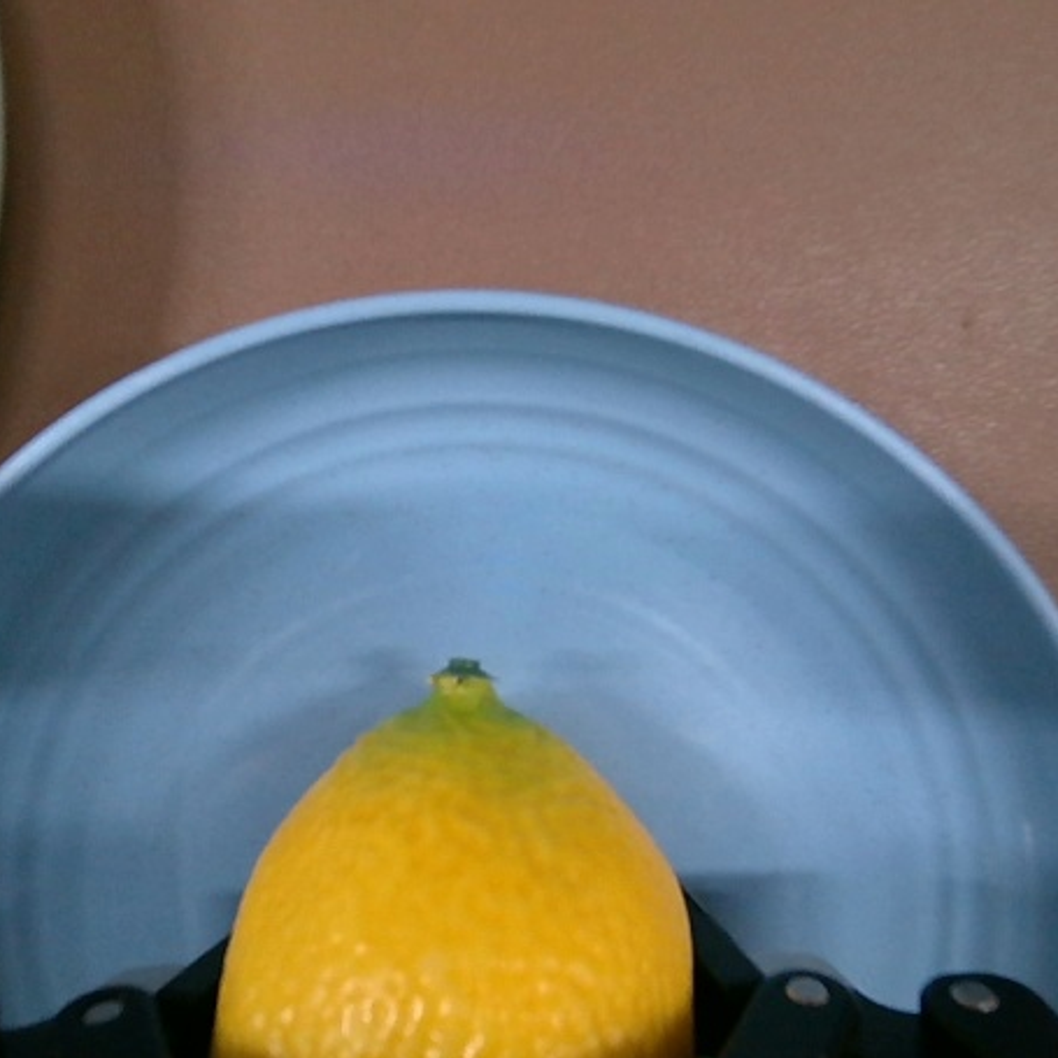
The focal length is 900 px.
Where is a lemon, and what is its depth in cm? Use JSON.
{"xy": [461, 935], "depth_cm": 8.9}
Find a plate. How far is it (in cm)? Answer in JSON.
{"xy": [698, 563], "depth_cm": 13.7}
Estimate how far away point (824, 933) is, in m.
0.144
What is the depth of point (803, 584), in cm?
13.5
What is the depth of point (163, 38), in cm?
14.0
